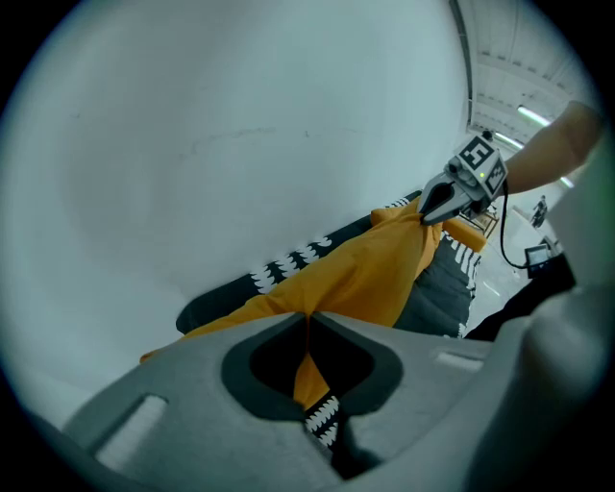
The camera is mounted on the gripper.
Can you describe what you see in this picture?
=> Two grippers, one of them held out by a person's arm, are gripping an orange-yellow cloth above a black and white patterned fabric item on a pale surface.
From the camera, how far is the spot at (201, 296)? (Unit: cm)
=> 27 cm
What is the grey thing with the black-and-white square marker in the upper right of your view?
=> It is another gripper, pinching the cloth.
what's the real distance the spot at (237, 293) to the point at pixel (356, 279)
(Unit: cm)
=> 27 cm
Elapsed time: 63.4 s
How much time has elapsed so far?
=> 63.4 s
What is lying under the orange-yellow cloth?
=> A black and white patterned fabric item
